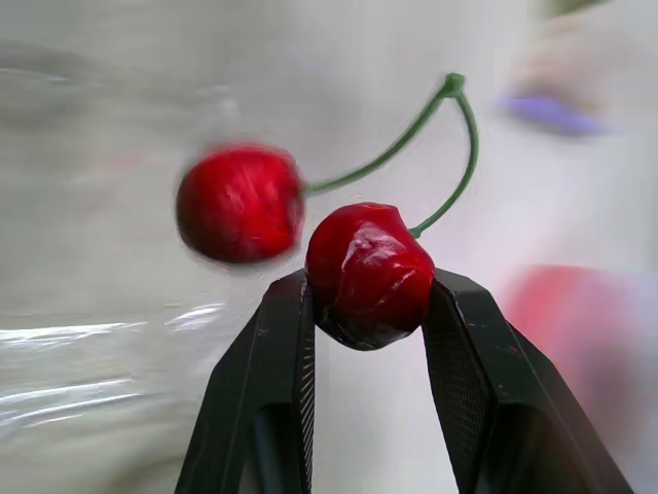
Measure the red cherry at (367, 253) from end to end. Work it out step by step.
Actual span ≈ 3.2 cm
Opposite edges: (357, 203), (385, 345)
Span in the image = √((385 − 357)² + (345 − 203)²) = 145 px
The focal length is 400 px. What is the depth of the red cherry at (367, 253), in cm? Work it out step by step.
Depth = focal length × actual span ÷ span in the image = 400 × 3.2 ÷ 145 = 8.8 cm
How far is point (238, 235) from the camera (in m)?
0.09
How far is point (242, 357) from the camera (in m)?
0.07
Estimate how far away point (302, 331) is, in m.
0.07
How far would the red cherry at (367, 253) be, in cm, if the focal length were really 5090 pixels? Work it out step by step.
Depth = focal length × actual span ÷ span in the image = 5090 × 3.2 ÷ 145 = 112.3 cm
